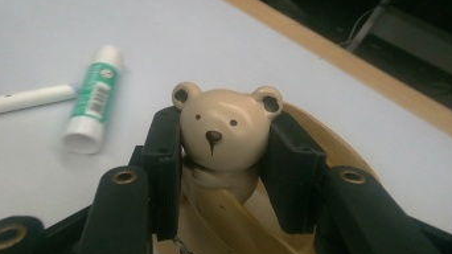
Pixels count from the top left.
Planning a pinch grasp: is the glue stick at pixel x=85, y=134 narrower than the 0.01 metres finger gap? No.
